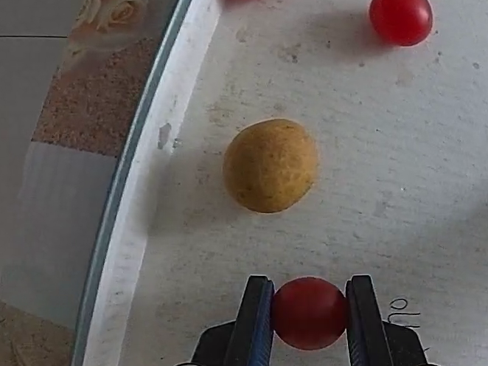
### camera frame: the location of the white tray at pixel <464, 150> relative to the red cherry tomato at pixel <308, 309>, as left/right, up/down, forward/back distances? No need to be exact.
right 5 cm, up 4 cm and forward 4 cm

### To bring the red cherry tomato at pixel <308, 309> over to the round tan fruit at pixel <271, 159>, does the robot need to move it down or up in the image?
up

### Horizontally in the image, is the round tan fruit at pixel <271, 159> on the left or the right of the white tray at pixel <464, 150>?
left

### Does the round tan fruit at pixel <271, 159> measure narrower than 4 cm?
yes

